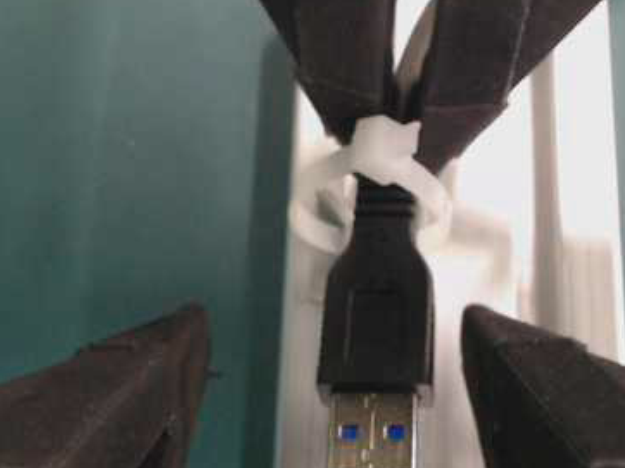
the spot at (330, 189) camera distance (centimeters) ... 18.2
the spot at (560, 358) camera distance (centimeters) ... 12.0
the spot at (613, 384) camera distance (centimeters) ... 10.9
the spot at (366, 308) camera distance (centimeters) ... 15.7
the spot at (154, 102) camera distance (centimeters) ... 23.6
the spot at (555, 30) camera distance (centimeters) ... 11.8
